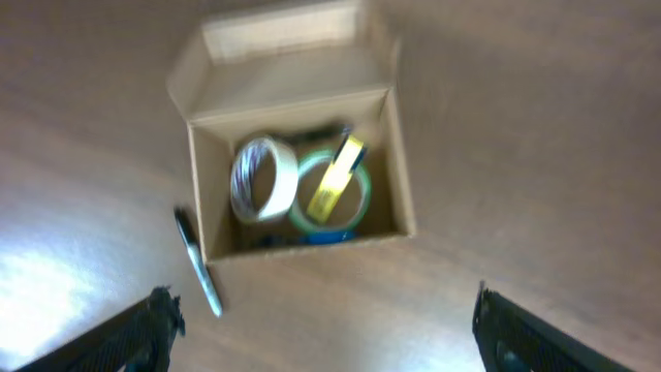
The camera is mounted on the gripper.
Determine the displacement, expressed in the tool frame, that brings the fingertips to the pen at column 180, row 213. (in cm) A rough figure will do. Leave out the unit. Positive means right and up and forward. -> (-18, -13, 28)
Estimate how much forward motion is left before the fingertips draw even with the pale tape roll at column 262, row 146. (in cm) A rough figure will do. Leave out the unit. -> 28
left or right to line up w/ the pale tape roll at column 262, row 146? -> left
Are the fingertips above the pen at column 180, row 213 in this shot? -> no
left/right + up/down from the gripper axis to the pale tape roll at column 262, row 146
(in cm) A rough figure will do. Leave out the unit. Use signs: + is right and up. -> (-7, -4)
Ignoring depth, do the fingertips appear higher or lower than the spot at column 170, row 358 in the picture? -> higher
